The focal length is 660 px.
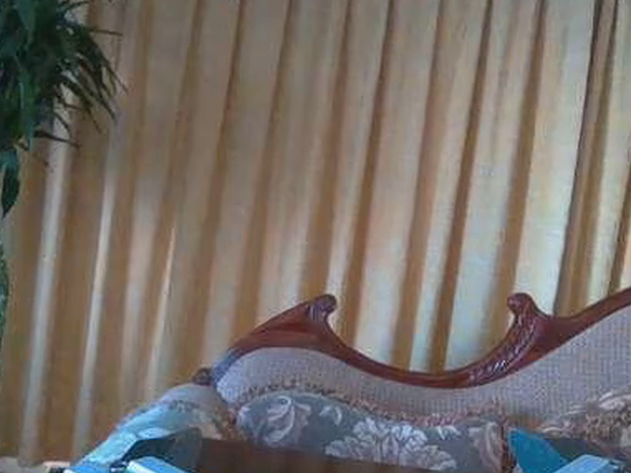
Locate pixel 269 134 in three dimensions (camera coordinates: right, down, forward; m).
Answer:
(-0.168, -0.367, 2.418)

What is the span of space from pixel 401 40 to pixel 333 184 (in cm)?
57.2

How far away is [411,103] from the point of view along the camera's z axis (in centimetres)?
240.0

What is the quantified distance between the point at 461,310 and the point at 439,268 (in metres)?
0.171

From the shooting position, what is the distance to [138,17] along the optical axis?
8.009 ft

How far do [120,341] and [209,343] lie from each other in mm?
333

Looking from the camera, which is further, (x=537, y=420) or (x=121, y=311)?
(x=121, y=311)

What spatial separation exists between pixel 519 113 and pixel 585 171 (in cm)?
32.4

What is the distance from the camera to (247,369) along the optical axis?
180.1cm

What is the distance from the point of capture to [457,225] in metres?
2.381

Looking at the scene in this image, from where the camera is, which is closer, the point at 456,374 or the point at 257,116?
the point at 456,374

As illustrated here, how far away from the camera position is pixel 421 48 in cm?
240.6

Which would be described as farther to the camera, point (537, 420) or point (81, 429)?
point (81, 429)

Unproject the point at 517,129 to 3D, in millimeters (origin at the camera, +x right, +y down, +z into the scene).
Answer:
(729, -383, 2380)

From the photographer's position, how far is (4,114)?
1743 mm

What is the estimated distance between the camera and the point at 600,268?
2.388 meters

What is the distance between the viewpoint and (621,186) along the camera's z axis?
94.27 inches

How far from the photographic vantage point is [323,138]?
2409 millimetres

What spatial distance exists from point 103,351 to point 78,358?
95 mm

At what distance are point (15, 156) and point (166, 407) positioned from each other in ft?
2.619

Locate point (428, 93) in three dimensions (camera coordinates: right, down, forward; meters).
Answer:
(0.407, -0.514, 2.400)
